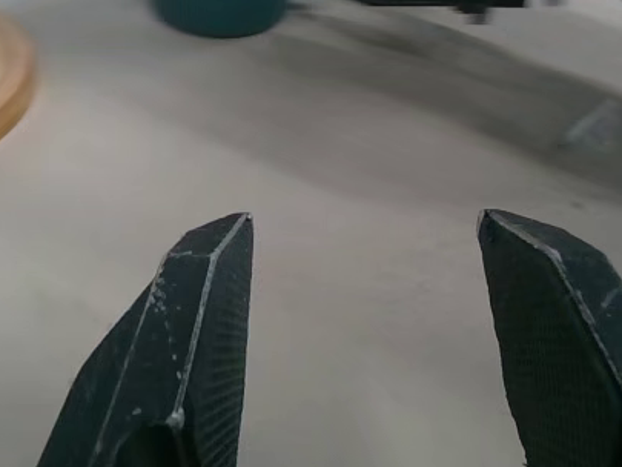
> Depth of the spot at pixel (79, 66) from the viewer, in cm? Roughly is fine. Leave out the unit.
28
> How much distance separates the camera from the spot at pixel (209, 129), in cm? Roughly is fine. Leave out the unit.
25
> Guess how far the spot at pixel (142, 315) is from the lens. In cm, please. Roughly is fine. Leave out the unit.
7
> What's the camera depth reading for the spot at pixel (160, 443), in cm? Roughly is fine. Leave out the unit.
6
